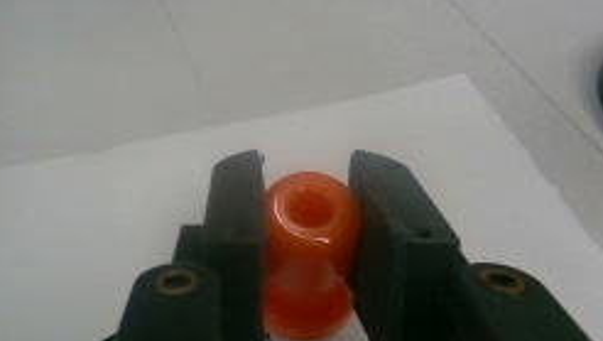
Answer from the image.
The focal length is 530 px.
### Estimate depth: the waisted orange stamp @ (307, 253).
8.0 centimeters.

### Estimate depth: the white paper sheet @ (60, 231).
12.4 centimeters.

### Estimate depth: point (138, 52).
16.3 centimeters.

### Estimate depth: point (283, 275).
8.4 centimeters.

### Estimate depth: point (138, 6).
17.7 centimeters.

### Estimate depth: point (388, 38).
17.2 centimeters.

